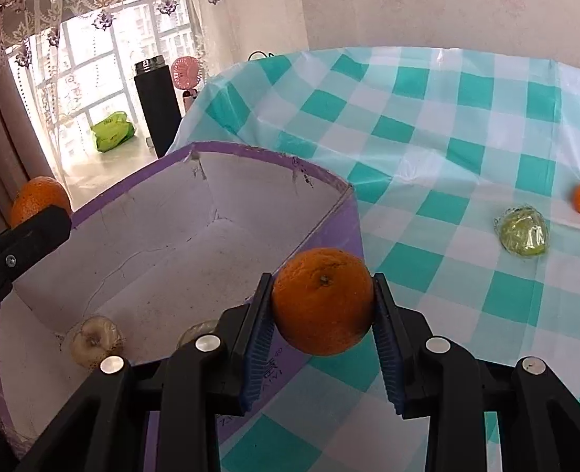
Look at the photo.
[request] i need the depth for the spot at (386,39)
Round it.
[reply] About 83 cm.
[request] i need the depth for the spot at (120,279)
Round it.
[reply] About 37 cm.
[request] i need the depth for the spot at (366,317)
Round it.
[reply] About 10 cm.
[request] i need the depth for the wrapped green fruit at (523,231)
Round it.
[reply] About 27 cm.
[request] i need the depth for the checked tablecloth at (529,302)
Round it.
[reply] About 24 cm.
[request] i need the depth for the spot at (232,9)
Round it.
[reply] About 89 cm.
